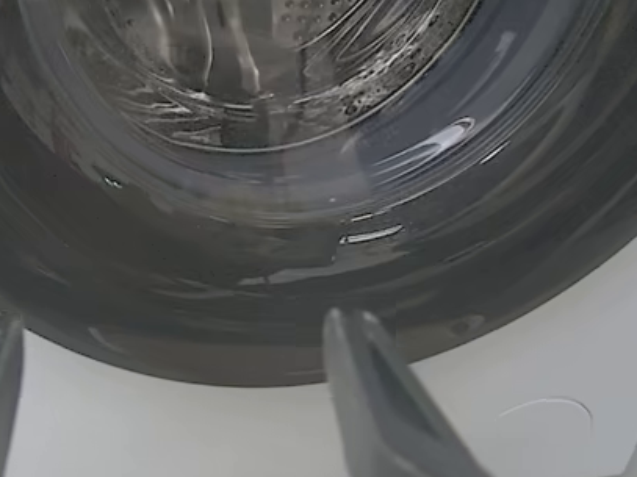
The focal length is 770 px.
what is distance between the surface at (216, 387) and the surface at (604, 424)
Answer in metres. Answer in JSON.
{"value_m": 0.346}

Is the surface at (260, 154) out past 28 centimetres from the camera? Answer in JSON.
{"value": true}

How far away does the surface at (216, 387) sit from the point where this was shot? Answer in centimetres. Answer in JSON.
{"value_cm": 46.1}

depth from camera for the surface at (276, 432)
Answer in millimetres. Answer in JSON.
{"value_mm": 544}

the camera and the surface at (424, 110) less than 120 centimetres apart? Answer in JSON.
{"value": true}

